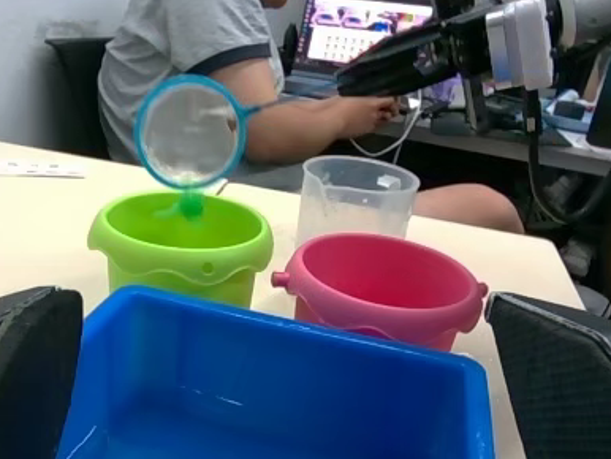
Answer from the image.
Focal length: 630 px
Depth comparison between the point at (545, 67) and the point at (607, 385): which is farther?
the point at (545, 67)

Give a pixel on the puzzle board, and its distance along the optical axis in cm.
not in frame

